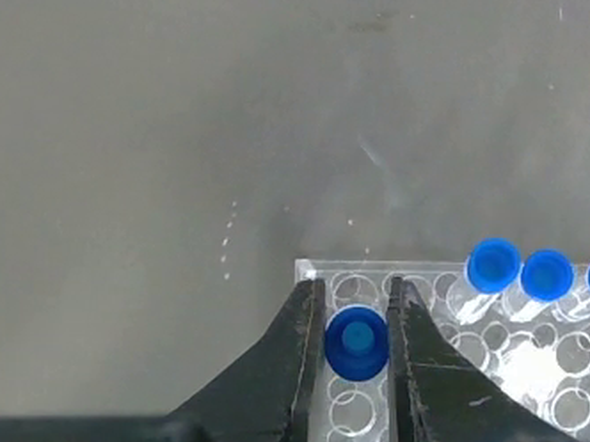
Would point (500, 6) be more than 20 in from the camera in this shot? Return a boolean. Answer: False
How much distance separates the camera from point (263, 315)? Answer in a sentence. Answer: Measured from the camera, point (263, 315) is 25.6 cm away.
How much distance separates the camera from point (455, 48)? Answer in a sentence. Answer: The z-distance from the camera to point (455, 48) is 25.4 cm.
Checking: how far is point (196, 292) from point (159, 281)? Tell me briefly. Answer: Straight-line distance, point (196, 292) to point (159, 281): 1.4 cm.
